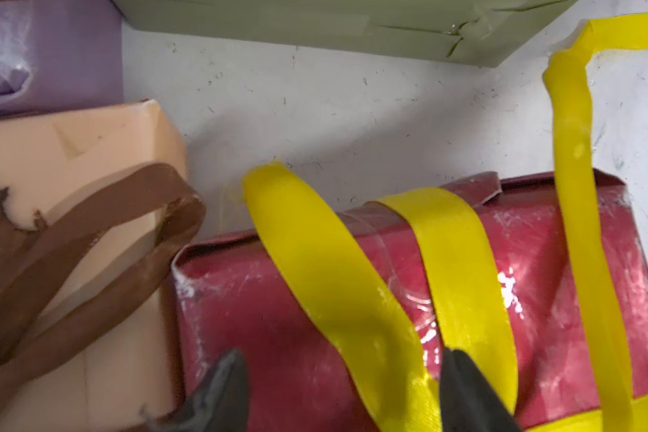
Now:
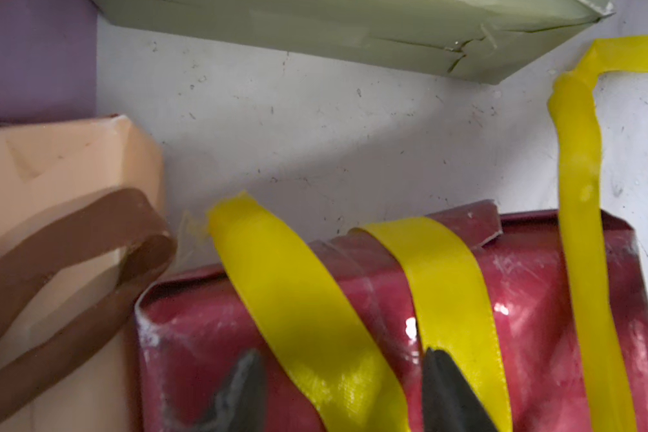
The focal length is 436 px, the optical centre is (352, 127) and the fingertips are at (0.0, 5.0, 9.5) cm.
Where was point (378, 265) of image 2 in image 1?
[388, 225]
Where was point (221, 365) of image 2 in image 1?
[248, 315]
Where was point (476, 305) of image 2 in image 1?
[480, 255]
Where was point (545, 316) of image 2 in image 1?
[545, 264]
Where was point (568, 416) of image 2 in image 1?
[573, 358]
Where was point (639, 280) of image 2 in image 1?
[632, 230]
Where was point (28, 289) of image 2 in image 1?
[78, 250]
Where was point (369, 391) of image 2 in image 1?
[386, 333]
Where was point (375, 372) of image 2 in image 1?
[391, 317]
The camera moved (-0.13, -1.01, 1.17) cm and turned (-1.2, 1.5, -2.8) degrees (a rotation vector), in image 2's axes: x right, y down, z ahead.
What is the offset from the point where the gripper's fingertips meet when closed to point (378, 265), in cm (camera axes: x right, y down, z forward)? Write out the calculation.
Same point in image 1: (388, 225)
Lens distortion: small
Without the rotation = (388, 225) rotated by (1.2, -1.5, 2.8) degrees = (372, 217)
Disparity in y = 217 - 265 = -48 px
Pixels from centre = 217 - 127 = 90 px
Depth = (focal length * move down - pixels from centre * move ahead) / disparity = (436 * (-1.01) - 90 * 1.17) / (-48) = (-440.36 - 105.3) / (-48) = -545.66 / (-48) = 11.4 cm
Right of the camera ≈ 0.7 cm
Down from the camera ≈ 3.4 cm
From the fingertips = (right, down, depth) - fingertips = (0.7, 3.4, 11.4) - (0.0, 5.0, 9.5) = (0.7, -1.6, 1.9) cm
Would closing now pinch that exact spot? no
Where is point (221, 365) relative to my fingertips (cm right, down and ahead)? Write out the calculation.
Same point in image 1: (248, 315)
Lens distortion: small
Without the rotation = (248, 315) rotated by (1.2, -1.5, 2.8) degrees = (228, 300)
Disparity in y = 300 - 365 = -65 px
Pixels from centre = 300 - 127 = 173 px
Depth = (focal length * move down - pixels from centre * move ahead) / disparity = (436 * (-1.01) - 173 * 1.17) / (-65) = (-440.36 - 202.41) / (-65) = -642.77 / (-65) = 9.9 cm
Right of the camera ≈ -3.0 cm
Down from the camera ≈ 5.1 cm
From the fingertips = (right, down, depth) - fingertips = (-3.0, 5.1, 9.9) - (0.0, 5.0, 9.5) = (-3.0, 0.1, 0.4) cm
Would closing now pinch that exact spot? maybe
